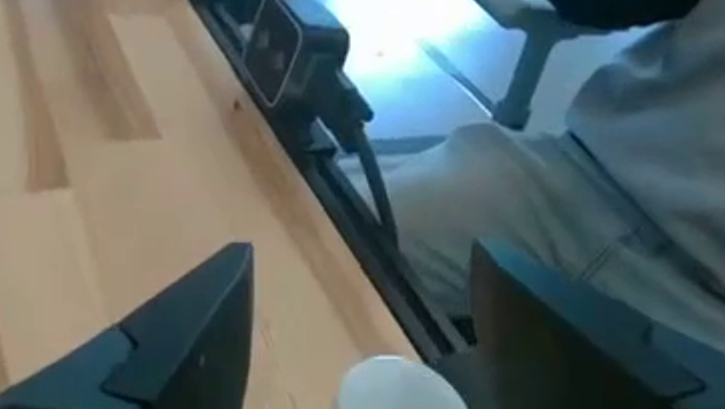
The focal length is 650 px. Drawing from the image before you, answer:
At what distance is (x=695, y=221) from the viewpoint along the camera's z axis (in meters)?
0.592

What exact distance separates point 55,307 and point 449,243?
489 mm

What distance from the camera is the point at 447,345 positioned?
24.3 centimetres

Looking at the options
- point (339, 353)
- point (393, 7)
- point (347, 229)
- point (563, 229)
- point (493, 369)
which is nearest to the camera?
point (493, 369)

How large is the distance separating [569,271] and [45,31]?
1.721 feet

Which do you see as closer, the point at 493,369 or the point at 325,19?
the point at 493,369

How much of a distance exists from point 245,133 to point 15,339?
0.142m

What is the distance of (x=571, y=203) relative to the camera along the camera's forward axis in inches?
26.26

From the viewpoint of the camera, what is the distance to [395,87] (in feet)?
7.040

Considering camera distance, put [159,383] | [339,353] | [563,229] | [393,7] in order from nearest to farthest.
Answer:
[159,383]
[339,353]
[563,229]
[393,7]

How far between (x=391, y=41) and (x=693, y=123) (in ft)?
6.158

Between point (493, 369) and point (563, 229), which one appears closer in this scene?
point (493, 369)

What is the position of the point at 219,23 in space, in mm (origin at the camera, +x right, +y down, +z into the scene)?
(-85, -107, 371)

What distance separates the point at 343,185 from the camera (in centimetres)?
28.9

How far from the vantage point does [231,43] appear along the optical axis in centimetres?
35.7

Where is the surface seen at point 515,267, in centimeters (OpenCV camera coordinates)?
(2.2, 0.9, 9.6)

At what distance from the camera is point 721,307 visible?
596mm

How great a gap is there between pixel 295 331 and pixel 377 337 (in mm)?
30

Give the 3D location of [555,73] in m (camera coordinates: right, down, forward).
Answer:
(0.263, -0.181, 0.902)

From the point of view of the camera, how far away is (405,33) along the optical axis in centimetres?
250.6

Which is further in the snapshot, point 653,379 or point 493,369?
point 493,369

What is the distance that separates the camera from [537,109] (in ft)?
3.071

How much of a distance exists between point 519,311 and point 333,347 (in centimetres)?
14.2
